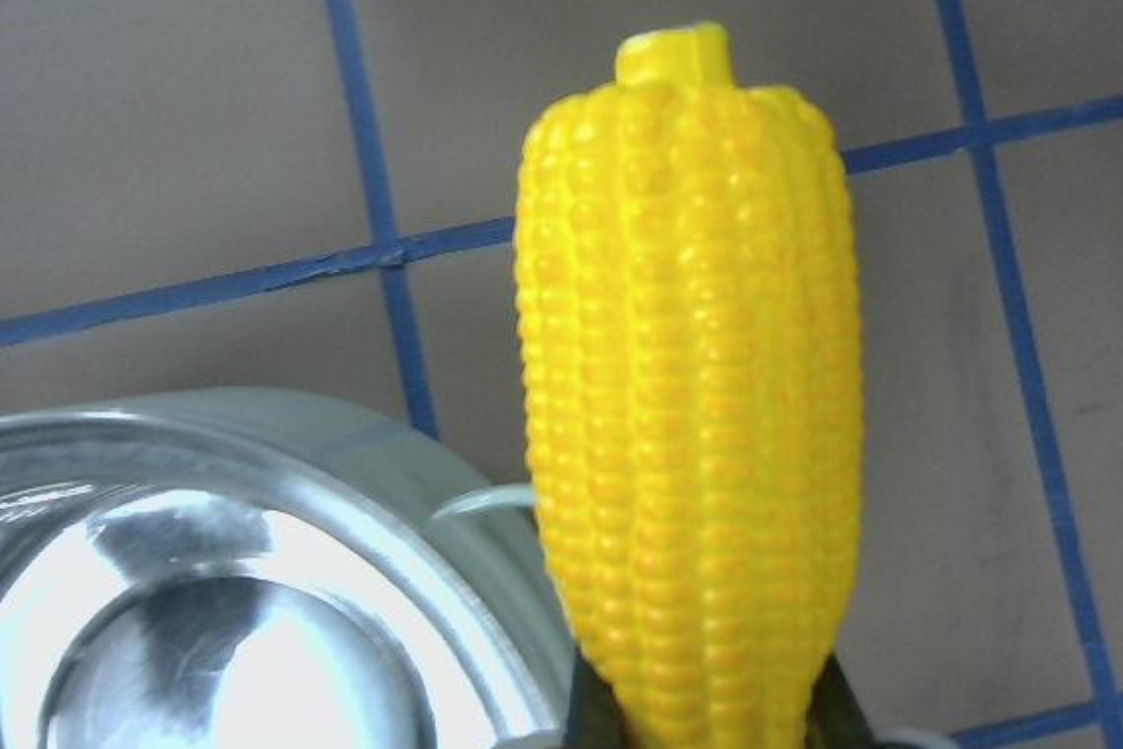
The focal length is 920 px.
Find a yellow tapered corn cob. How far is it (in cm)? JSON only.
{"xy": [690, 274], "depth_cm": 11.7}
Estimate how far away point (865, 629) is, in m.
0.37
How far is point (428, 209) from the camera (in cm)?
36.0
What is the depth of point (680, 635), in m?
0.12
